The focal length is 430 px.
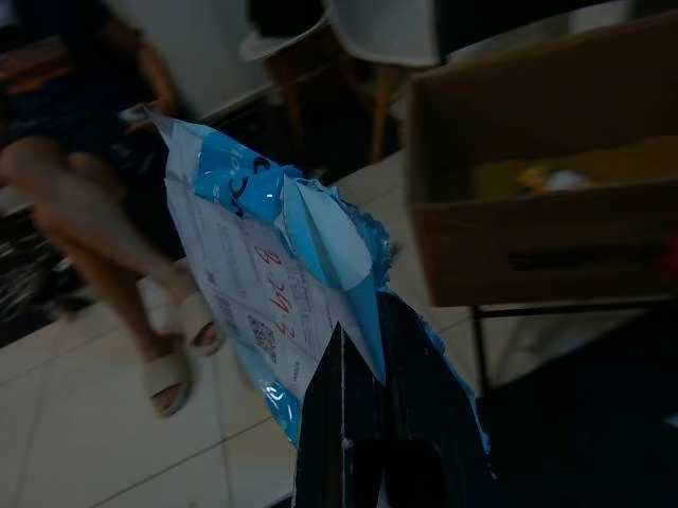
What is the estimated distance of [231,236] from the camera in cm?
13.5

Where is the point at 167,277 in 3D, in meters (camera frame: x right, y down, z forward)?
(-0.367, 0.063, 0.917)

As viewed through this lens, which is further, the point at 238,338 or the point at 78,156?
the point at 78,156

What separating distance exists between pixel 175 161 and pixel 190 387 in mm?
1051

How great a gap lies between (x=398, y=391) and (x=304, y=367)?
3.24 inches

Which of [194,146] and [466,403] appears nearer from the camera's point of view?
[466,403]

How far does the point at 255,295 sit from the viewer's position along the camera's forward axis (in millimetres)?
150

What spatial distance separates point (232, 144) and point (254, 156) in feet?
0.04

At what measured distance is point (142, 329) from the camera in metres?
1.02

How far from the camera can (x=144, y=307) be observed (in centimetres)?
103.3

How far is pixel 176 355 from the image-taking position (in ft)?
3.58

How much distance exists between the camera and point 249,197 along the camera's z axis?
0.11 metres

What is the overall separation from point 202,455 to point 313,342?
3.107 ft

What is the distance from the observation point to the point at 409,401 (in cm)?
6.8

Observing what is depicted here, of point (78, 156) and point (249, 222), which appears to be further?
point (78, 156)

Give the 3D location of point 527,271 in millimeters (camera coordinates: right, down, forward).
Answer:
(202, 25, 462)

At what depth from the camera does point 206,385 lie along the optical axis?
3.478 ft

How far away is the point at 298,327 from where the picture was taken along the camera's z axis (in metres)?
0.14

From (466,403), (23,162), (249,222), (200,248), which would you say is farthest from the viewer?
(23,162)

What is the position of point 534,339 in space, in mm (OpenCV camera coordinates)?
(393, 183, 863)

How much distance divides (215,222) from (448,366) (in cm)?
9.1

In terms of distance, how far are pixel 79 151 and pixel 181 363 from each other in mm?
577

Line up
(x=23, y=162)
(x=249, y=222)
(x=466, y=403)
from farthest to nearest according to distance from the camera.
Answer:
(x=23, y=162)
(x=249, y=222)
(x=466, y=403)
